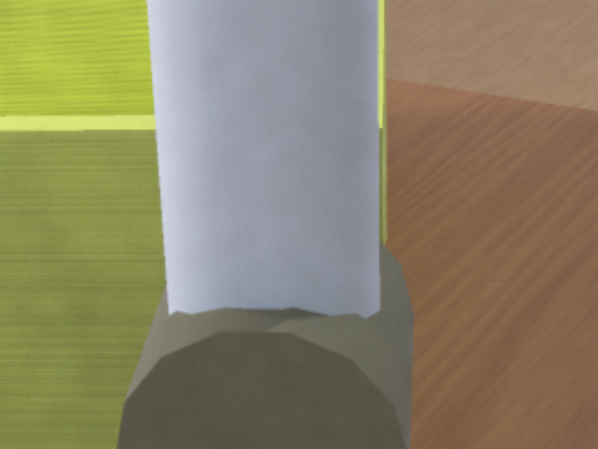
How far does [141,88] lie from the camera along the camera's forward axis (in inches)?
36.10

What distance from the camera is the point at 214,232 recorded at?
40.2 cm

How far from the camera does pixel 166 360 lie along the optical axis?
402 mm

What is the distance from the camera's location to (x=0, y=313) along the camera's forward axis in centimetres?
54.4

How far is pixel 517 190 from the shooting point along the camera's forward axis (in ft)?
2.927

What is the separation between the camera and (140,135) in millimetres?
514

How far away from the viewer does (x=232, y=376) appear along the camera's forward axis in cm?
40.2

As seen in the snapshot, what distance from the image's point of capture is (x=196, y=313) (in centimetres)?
41.6

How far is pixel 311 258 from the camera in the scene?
40.5cm
